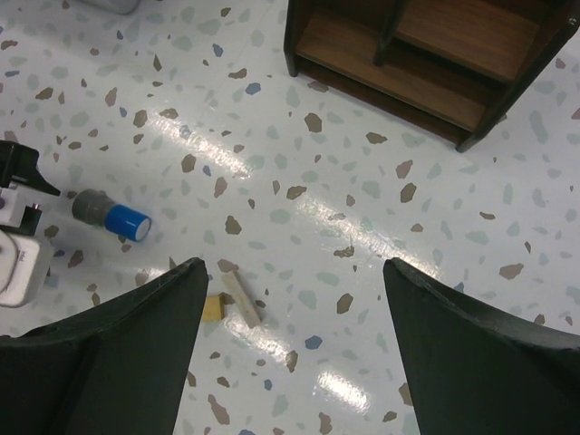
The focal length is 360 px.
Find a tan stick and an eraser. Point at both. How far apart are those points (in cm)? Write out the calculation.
Tan stick: pixel (242, 299), depth ~ 31.7 cm
Eraser: pixel (212, 309), depth ~ 32.6 cm
Gap across the image ~ 3.1 cm
Depth gap = 32.6 - 31.7 = 0.9 cm
Distance = sqrt(gap across the image**2 + depth gap**2) = sqrt(3.1**2 + 0.9**2) = 3.2 cm
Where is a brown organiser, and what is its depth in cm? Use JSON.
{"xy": [399, 54], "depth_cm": 30.2}
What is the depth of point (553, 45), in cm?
21.9
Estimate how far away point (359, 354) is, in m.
0.325
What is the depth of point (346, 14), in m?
0.302
